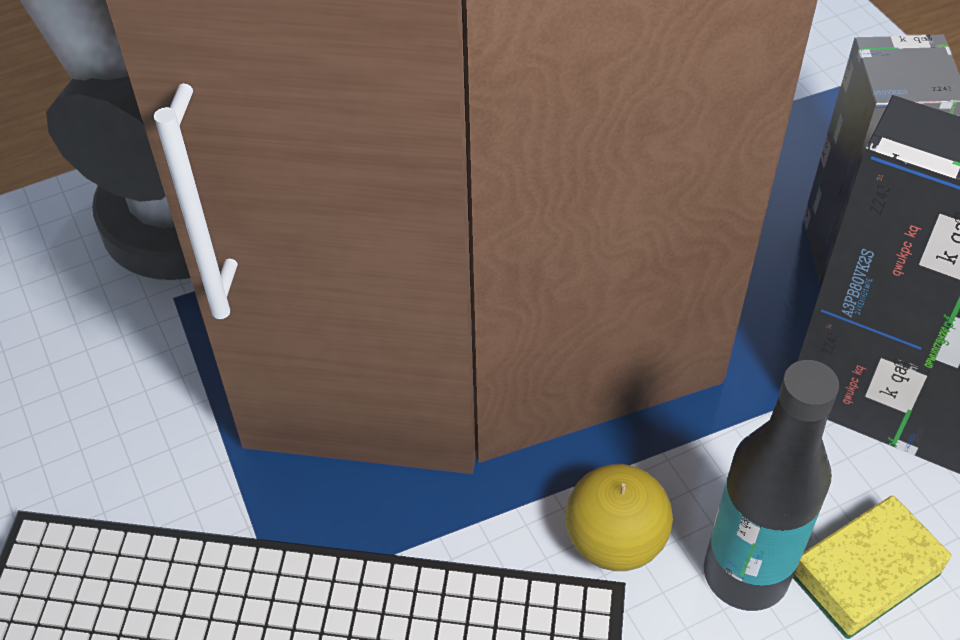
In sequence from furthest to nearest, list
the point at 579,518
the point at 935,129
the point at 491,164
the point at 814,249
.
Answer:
the point at 814,249 → the point at 579,518 → the point at 935,129 → the point at 491,164

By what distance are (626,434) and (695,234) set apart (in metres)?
0.198

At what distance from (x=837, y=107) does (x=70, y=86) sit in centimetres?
57.5

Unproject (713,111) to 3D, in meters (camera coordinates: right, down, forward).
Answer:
(0.134, -0.120, 0.728)

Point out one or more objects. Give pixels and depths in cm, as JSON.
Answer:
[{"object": "sponge", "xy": [870, 566], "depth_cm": 85.0}]

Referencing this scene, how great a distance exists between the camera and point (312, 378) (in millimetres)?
857

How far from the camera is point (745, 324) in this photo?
1.012 meters

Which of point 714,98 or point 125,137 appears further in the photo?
point 125,137

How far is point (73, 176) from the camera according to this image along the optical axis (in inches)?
44.20

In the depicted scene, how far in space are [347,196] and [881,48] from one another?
0.439 m

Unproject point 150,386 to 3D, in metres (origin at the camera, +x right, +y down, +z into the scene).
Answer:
(-0.256, 0.052, 0.984)

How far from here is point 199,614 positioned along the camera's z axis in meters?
0.849

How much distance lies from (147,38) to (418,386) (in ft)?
1.014

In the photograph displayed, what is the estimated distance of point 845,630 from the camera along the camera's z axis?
84.4cm

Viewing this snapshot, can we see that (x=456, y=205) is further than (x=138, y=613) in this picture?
No

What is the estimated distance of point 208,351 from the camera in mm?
1003

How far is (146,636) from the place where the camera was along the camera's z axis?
0.843 m

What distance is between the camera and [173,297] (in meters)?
1.037
